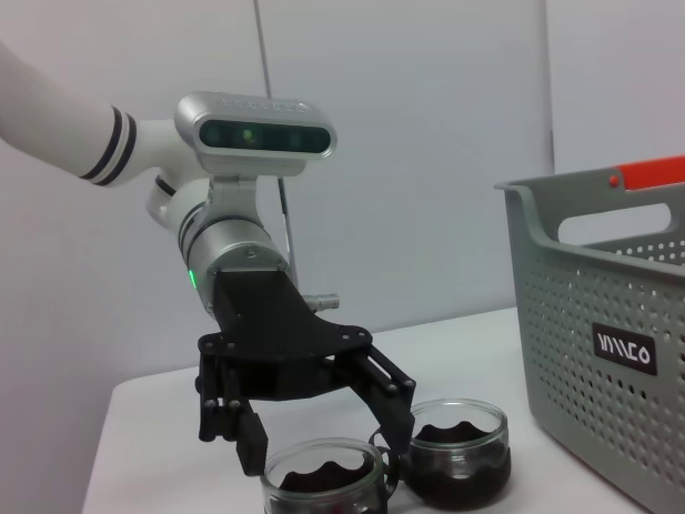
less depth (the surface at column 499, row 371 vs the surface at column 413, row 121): the surface at column 499, row 371
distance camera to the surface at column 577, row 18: 80.5 centimetres
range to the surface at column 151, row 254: 80.7 centimetres
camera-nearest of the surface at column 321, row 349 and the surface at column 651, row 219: the surface at column 321, row 349
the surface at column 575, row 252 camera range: 42.2 centimetres
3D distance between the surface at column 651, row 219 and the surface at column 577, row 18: 25.5 centimetres
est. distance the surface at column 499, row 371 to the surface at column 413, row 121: 34.1 centimetres
